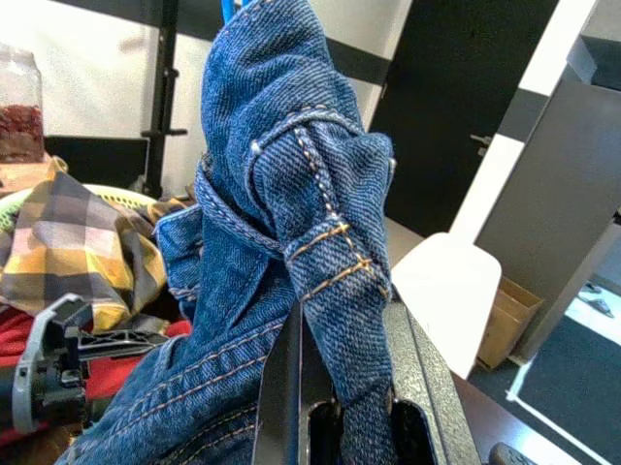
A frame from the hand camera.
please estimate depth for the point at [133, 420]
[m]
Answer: 0.133m
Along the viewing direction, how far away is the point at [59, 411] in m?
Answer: 0.313m
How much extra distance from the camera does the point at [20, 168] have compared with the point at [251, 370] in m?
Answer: 0.671m
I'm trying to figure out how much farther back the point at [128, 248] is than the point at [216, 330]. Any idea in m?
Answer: 0.365m
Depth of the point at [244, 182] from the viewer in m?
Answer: 0.093m
